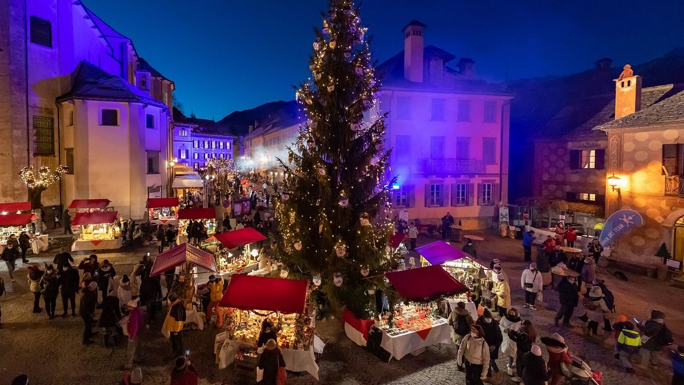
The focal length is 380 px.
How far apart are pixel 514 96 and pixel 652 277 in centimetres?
1745

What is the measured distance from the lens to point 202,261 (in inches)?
475

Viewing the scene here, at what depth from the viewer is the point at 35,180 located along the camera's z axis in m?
26.5

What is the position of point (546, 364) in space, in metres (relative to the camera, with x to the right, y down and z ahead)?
(4.37, 3.67, 8.16)

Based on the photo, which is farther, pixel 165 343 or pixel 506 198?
pixel 506 198

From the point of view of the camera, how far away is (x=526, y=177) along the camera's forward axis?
32125mm

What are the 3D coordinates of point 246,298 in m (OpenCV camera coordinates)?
(-2.19, 2.42, 8.76)

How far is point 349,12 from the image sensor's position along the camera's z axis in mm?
10914

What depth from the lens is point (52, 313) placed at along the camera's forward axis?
11781 millimetres

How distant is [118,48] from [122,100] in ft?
42.9

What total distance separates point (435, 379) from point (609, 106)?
1057 inches

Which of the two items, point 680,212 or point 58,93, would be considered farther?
point 58,93

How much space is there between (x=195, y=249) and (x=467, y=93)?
2378 cm

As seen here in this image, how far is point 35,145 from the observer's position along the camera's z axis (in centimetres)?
2783

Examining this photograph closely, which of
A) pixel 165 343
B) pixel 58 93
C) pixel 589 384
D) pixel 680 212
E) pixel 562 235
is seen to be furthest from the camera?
pixel 58 93

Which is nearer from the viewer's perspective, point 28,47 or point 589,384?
point 589,384

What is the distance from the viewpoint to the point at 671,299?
14211 millimetres

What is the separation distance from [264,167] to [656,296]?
6219 cm

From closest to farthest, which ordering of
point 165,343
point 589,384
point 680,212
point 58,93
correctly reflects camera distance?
point 589,384 → point 165,343 → point 680,212 → point 58,93

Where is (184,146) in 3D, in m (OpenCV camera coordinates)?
(-30.68, -8.88, 74.31)

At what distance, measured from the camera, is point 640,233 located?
17.7 meters

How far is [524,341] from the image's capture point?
7879 millimetres

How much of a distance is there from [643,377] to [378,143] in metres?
8.70
